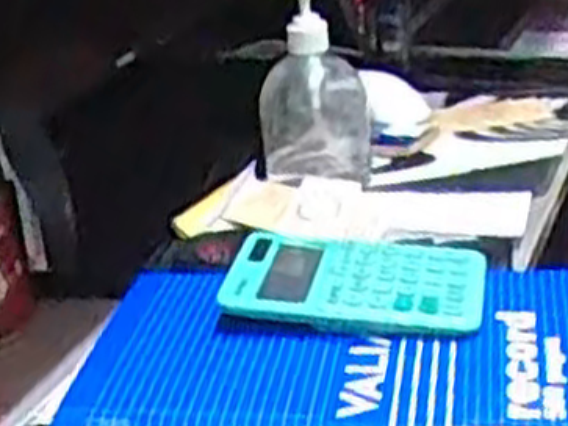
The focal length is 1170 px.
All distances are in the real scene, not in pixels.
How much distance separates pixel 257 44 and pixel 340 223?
0.45 metres

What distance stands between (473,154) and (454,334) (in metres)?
0.39

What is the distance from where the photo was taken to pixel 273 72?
94.8 centimetres

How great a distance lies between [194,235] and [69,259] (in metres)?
0.11

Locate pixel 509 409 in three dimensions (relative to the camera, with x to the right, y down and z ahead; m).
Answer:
(0.114, 0.099, 0.588)

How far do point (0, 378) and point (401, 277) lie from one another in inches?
10.19

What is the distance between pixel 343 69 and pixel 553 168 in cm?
19.4

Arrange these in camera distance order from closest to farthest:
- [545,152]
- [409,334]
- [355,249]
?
[409,334] < [355,249] < [545,152]

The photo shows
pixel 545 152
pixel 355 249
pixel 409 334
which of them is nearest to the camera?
pixel 409 334

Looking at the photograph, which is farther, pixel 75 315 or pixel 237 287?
pixel 75 315

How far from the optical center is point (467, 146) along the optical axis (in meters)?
1.01

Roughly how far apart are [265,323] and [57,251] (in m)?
0.19

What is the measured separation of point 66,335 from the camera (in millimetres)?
771

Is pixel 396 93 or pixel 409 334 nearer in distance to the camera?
pixel 409 334

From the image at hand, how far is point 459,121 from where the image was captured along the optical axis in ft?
3.52

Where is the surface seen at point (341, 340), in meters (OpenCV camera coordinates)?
(0.032, 0.072, 0.656)

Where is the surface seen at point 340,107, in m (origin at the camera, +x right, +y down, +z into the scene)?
(0.048, -0.089, 0.992)

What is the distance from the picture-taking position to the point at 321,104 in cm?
97.6

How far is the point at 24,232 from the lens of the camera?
0.77 meters

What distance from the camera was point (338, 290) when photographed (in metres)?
0.68

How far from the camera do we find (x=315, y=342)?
0.66 m

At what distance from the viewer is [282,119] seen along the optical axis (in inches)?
38.31

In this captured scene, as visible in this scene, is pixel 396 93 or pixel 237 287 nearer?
pixel 237 287
